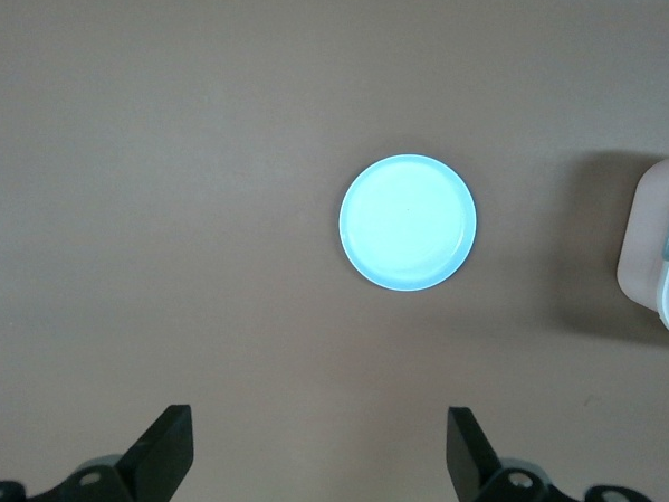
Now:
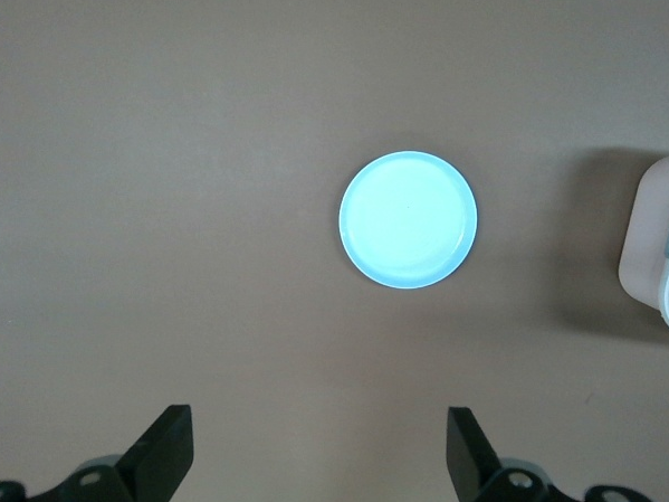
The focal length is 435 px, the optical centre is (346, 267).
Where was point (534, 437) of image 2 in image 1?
[534, 439]
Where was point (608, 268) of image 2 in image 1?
[606, 271]
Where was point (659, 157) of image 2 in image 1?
[657, 159]
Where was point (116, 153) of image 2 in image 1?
[118, 157]
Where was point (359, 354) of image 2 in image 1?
[359, 357]
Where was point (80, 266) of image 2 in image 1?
[82, 269]
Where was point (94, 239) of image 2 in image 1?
[95, 242]
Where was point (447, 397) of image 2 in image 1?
[447, 398]
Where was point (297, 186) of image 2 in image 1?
[298, 189]
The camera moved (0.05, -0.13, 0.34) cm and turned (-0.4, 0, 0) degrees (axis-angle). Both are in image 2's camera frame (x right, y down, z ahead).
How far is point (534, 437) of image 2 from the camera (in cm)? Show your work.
In image 1: (534, 439)
Lens distortion: small
With the camera's turn undone = (534, 439) rotated by (0.4, 0, 0) degrees = (533, 435)
Disparity in y = 435 - 437 = -2 px, too small to triangulate
Depth by eye ≈ 64.4 cm
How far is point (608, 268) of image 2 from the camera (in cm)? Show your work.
In image 1: (606, 271)
Lens distortion: small
With the camera's turn undone = (606, 271) rotated by (0.4, 0, 0) degrees = (606, 268)
Disparity in x = 606 - 608 = -2 px, too small to triangulate
Depth by eye ≈ 59.8 cm
